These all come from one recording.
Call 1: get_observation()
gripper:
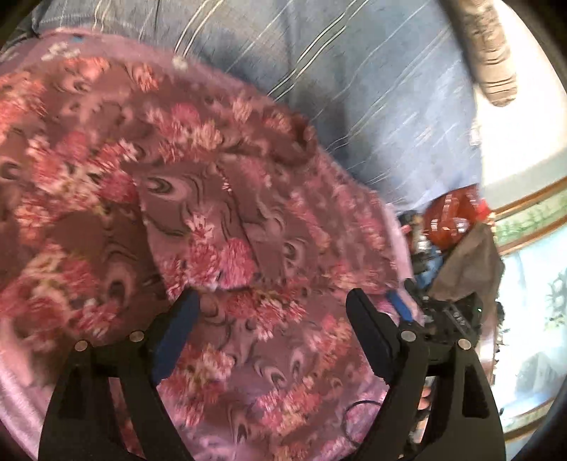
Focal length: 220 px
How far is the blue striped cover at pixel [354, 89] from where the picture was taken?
About 27.3 centimetres.
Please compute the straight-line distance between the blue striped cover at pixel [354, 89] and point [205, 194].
About 29.5 centimetres.
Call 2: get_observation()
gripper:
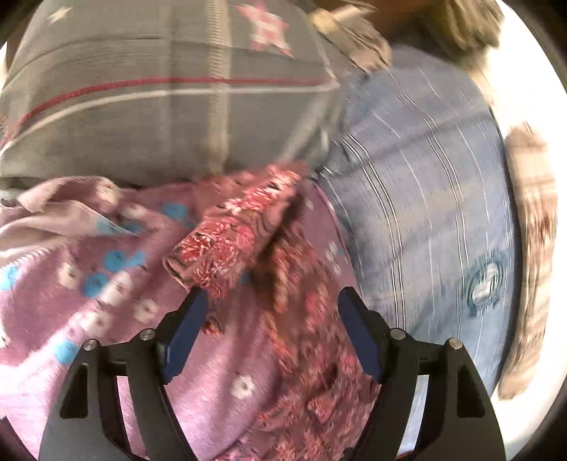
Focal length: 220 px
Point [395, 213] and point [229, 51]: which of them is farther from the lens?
Point [395, 213].
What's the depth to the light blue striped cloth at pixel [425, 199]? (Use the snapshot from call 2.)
About 32.3 centimetres.
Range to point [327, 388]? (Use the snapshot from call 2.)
About 23.7 centimetres.
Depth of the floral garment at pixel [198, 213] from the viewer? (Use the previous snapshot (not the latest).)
About 13.7 centimetres.
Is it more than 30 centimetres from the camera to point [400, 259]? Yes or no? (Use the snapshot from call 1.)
Yes.
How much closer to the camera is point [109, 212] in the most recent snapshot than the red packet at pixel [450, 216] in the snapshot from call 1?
39.0 centimetres.
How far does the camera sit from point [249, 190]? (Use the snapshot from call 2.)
About 17.3 centimetres.
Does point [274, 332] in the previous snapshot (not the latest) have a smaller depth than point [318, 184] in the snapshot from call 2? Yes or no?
Yes.
